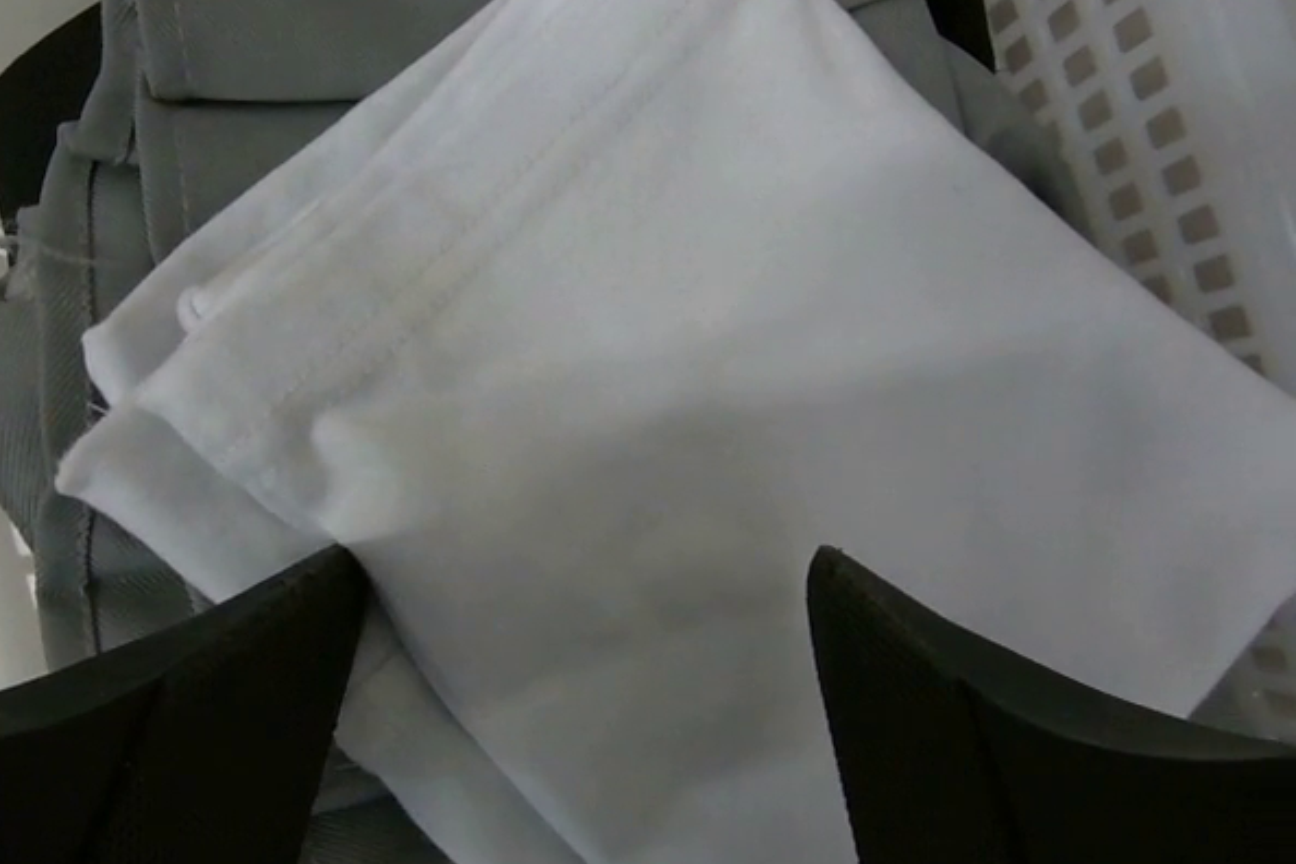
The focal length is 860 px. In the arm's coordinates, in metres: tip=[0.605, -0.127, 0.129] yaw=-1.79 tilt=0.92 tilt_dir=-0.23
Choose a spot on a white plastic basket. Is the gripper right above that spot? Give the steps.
White plastic basket: at (1148, 46)
Spot straight below the gripper: (583, 564)
Gap right in the image: about 0.115 m
Gap up in the image: about 0.105 m
Image right, in the arm's axes = (cos(yaw), sin(yaw)) = (cos(-1.79), sin(-1.79)) = (-0.217, -0.976)
Image up, in the arm's axes = (-sin(yaw), cos(yaw)) = (0.976, -0.217)
Move = gap right * image right + gap up * image up = 0.115 * (-0.217, -0.976) + 0.105 * (0.976, -0.217) = (0.078, -0.135) m
Target = tip + move = (0.605, -0.127) + (0.078, -0.135) = (0.683, -0.262) m
Length of the move = sqrt(0.078^2 + (-0.135)^2) = 0.156 m
Lined up (within 0.02 m)? 0.156 >= 0.02, so no
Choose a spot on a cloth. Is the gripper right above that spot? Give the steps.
Cloth: at (657, 330)
Spot straight below the gripper: (583, 564)
Gap right in the image: about 0.013 m
Gap up in the image: about 0.041 m
Image right, in the arm's axes = (cos(yaw), sin(yaw)) = (cos(-1.79), sin(-1.79)) = (-0.217, -0.976)
Image up, in the arm's axes = (-sin(yaw), cos(yaw)) = (0.976, -0.217)
Move = gap right * image right + gap up * image up = 0.013 * (-0.217, -0.976) + 0.041 * (0.976, -0.217) = (0.037, -0.022) m
Target = tip + move = (0.605, -0.127) + (0.037, -0.022) = (0.642, -0.149) m
Length of the move = sqrt(0.037^2 + (-0.022)^2) = 0.043 m
Lined up (within 0.02 m)? 0.043 >= 0.02, so no
